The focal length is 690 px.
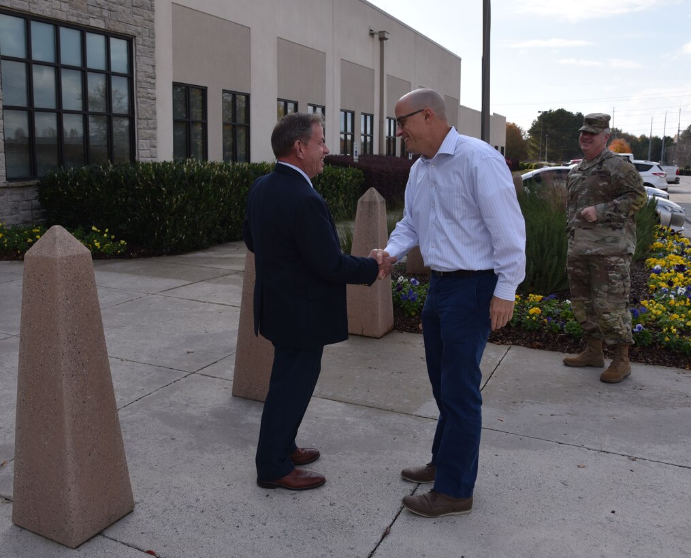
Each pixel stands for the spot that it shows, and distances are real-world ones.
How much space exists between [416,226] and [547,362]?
8.70 feet

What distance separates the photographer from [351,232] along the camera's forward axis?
9172 millimetres

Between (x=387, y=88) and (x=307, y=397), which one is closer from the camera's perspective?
(x=307, y=397)

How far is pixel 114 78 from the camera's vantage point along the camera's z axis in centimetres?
1291

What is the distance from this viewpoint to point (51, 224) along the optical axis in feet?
36.6

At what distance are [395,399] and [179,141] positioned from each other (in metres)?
11.5

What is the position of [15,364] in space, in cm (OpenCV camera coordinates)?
(-252, 65, 528)

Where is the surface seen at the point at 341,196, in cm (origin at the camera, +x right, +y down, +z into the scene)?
(-10, -193, 1616)

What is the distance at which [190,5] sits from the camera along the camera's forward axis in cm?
1470

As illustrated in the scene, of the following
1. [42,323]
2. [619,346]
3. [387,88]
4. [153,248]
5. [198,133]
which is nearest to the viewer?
[42,323]

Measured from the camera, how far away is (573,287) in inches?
218

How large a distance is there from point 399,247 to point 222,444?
1.54 metres

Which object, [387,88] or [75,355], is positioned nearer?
[75,355]

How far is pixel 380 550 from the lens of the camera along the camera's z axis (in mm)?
2943

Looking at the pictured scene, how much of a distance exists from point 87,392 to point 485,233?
186cm

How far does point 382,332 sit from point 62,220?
7044 millimetres

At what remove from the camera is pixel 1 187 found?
10805 mm

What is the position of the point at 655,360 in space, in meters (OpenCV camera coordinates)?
(2.55, 0.67, 5.68)

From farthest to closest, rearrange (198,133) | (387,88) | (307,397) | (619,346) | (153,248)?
(387,88) → (198,133) → (153,248) → (619,346) → (307,397)

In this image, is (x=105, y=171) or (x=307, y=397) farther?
(x=105, y=171)

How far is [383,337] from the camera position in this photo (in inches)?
247

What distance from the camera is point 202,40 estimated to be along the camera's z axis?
15.2 metres

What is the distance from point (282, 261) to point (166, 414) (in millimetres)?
1733
